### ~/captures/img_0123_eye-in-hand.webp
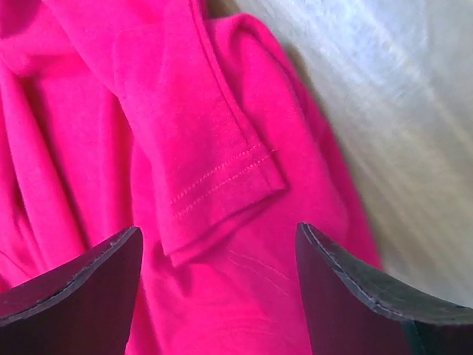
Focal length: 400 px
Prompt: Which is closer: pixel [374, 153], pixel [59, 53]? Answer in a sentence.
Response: That's pixel [374, 153].

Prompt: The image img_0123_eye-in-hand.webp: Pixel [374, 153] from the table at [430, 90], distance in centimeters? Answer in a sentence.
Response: The distance is about 3.5 centimeters.

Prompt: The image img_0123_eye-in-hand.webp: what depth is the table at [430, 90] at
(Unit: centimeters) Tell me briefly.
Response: Approximately 16.7 centimeters.

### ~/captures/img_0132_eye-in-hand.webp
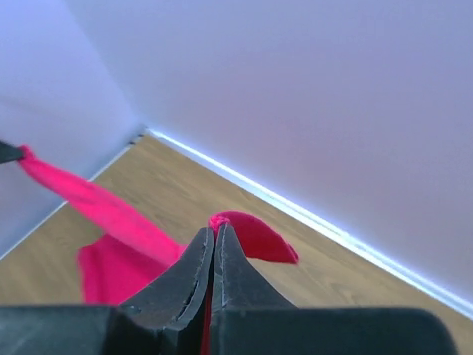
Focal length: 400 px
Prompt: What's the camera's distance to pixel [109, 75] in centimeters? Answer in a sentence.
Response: The depth is 93.7 centimeters.

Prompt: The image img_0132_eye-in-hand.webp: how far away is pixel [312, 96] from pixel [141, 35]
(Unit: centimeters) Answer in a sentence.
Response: It's about 35.6 centimeters.

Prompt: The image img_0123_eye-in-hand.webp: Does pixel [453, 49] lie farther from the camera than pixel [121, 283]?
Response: yes

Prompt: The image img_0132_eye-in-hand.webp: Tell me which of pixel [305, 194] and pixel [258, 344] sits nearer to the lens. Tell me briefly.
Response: Pixel [258, 344].

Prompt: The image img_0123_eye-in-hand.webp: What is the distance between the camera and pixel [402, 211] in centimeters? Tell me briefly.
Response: Close to 17.8 centimeters.

